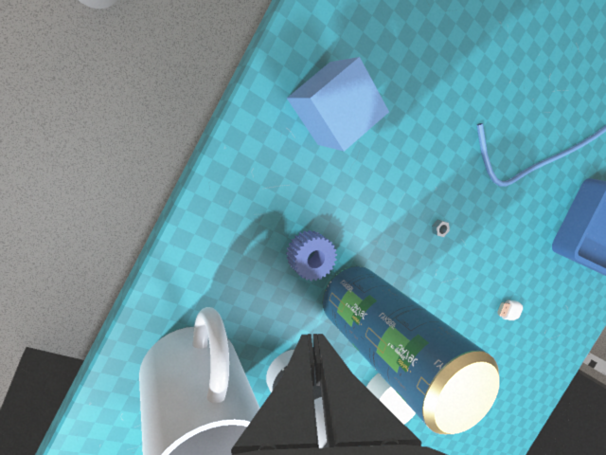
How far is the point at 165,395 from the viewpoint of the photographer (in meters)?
0.233

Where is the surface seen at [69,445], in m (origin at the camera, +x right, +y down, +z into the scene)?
(-0.163, 0.151, 0.281)

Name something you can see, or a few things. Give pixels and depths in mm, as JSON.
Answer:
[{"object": "gear", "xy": [316, 261], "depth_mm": 307}, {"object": "cube", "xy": [339, 103], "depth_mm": 244}, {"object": "can", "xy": [413, 351], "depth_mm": 231}, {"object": "nut", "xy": [443, 227], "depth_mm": 355}, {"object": "mug", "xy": [187, 392], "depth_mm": 227}, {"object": "plug", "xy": [509, 310], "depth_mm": 414}]

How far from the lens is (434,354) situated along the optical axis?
0.725ft

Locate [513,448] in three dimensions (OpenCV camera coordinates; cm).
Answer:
(26.6, 27.9, 51.0)

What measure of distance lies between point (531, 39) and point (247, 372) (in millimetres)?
360

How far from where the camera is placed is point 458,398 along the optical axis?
0.714ft

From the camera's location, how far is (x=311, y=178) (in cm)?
29.5

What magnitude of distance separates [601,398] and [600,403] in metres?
0.015

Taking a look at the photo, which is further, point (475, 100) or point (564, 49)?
point (564, 49)

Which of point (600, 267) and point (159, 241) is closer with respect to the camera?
point (159, 241)

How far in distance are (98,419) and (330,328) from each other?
184 mm

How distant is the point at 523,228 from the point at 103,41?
2.547 feet

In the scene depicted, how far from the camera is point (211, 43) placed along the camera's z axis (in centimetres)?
83.1

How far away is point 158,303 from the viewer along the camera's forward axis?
0.277 meters

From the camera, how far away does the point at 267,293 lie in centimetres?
30.8

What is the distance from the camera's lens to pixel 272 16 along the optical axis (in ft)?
0.836

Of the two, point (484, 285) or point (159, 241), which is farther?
point (484, 285)
